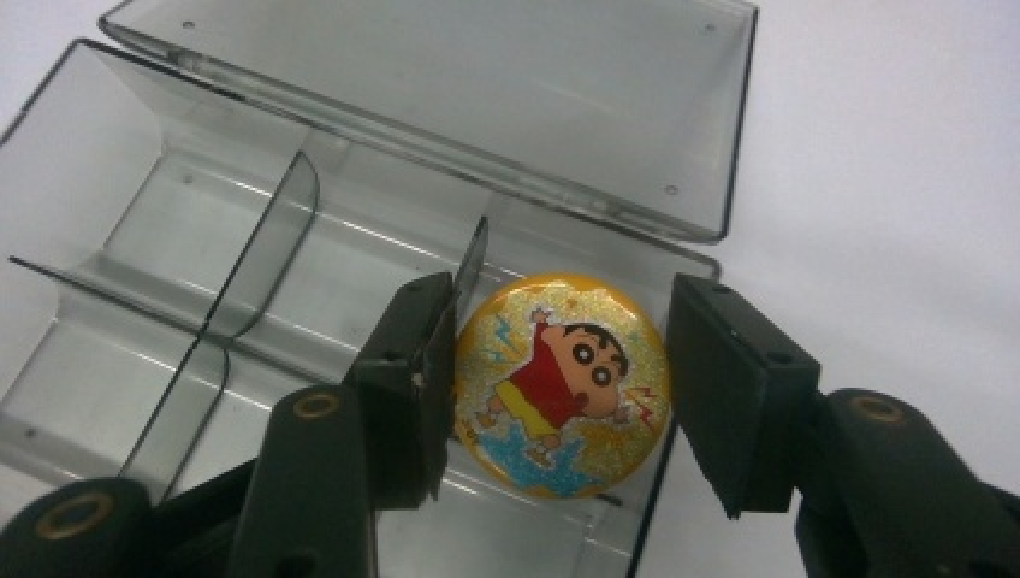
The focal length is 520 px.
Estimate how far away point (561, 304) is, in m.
0.09
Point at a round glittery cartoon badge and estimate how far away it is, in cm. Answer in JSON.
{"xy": [561, 355], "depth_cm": 8.6}
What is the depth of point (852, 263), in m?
0.18
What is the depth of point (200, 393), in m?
0.15
